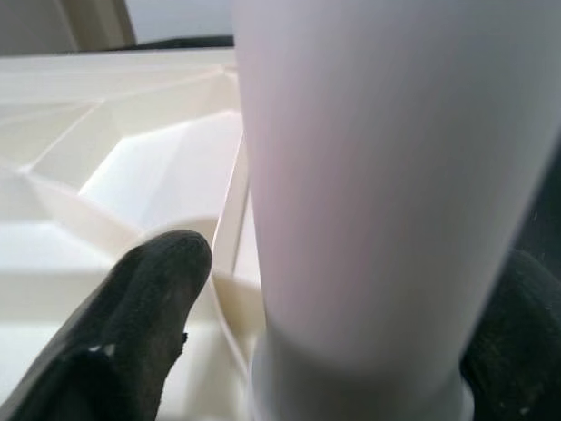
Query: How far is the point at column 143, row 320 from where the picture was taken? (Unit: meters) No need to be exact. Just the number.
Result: 0.06
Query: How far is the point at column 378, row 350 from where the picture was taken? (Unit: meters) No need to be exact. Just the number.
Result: 0.06
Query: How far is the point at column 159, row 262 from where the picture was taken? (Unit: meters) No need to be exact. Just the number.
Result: 0.07
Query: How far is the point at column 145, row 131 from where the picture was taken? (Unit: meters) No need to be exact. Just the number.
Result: 0.25
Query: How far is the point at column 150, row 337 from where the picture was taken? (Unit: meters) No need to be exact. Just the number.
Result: 0.06
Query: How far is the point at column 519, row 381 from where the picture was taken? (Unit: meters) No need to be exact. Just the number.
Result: 0.06
